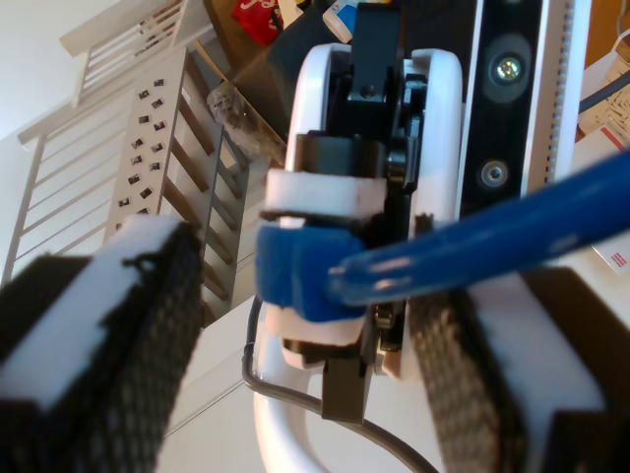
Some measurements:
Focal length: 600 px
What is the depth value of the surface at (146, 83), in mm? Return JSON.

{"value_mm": 4276}

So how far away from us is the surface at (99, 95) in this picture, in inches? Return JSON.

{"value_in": 176.4}

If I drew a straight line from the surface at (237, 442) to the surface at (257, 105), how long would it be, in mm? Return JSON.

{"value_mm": 2584}

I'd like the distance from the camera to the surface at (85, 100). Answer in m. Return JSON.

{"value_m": 4.491}

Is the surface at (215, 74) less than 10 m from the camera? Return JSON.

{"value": true}

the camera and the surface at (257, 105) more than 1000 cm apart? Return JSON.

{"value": false}

